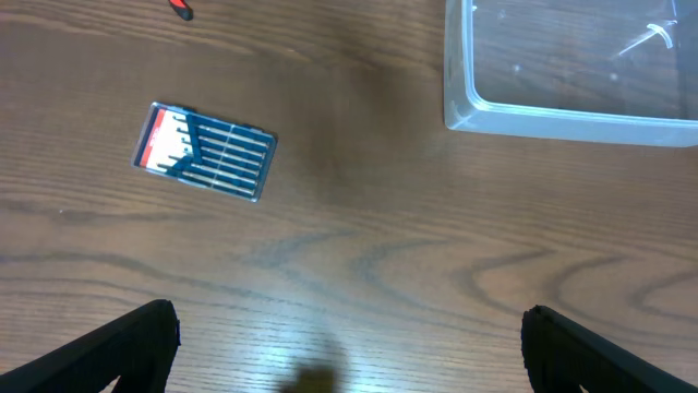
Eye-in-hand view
Point (445, 66) lies at roughly 386 millimeters from the camera.
Out of point (519, 108) and point (514, 265), the one further from the camera is point (514, 265).
The range offset of point (315, 212) beyond point (555, 348) is 287 millimeters.
The picture puts point (514, 153) at a depth of 392 millimeters.
